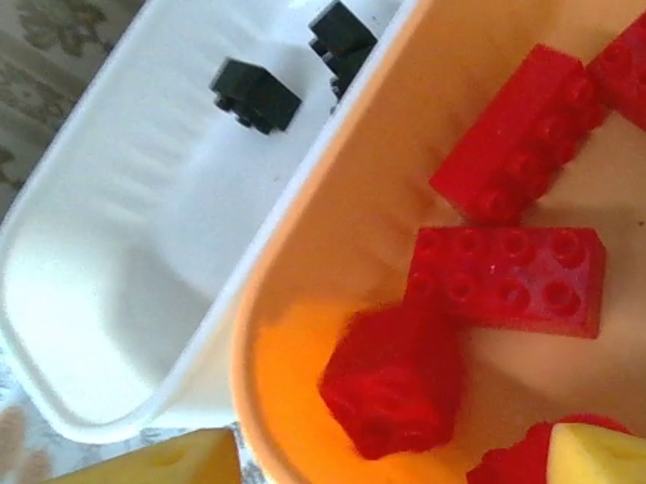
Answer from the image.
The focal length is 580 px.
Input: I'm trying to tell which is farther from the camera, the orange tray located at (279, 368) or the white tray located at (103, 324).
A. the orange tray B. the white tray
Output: B
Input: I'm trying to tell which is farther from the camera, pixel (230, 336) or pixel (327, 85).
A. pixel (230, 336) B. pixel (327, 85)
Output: B
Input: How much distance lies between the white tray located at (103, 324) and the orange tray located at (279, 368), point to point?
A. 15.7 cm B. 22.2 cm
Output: A
